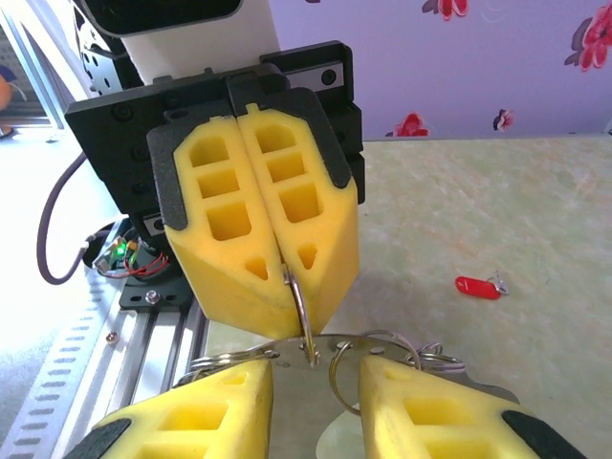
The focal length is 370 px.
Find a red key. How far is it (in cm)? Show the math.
Location: (483, 289)
Edges: (455, 284), (499, 291)
Apparent size = √((499 − 455)² + (291 − 284)²) = 45 px
Real size ≈ 4.5 cm
Depth = focal length × real size ÷ apparent size = 370 × 4.5 ÷ 45 = 37.0 cm
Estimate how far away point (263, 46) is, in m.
0.14
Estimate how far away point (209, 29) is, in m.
0.13
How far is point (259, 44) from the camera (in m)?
0.14
